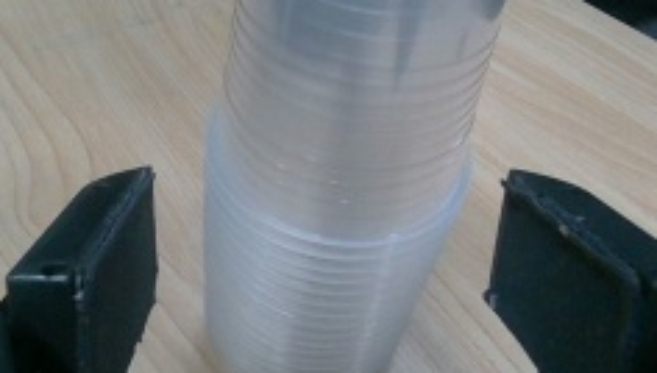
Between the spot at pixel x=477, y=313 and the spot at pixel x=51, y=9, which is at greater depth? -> The spot at pixel x=51, y=9.
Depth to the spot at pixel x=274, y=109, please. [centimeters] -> 12.4 centimeters.
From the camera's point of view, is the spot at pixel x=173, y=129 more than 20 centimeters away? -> Yes.
